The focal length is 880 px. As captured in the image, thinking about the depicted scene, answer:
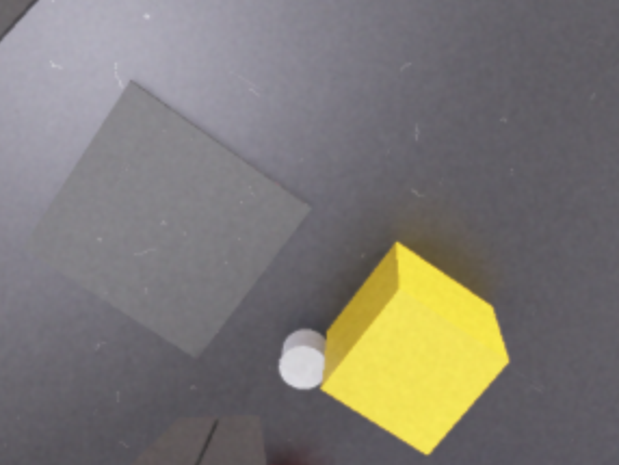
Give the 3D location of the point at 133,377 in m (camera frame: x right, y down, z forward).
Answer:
(-0.081, 0.068, 0.412)

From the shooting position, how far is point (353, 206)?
0.378 m

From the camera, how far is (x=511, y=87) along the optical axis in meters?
0.357

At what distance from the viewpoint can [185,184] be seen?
377 mm

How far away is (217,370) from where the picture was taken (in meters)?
0.408

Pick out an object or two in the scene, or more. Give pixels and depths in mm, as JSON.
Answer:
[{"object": "cap", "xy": [304, 360], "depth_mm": 384}, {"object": "tile", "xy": [165, 221], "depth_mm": 383}, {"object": "block", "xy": [412, 349], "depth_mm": 340}]

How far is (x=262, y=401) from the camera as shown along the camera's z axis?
1.350 ft

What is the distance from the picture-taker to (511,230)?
0.376 meters

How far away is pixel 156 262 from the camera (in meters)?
0.389

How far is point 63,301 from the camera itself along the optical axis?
1.317 feet
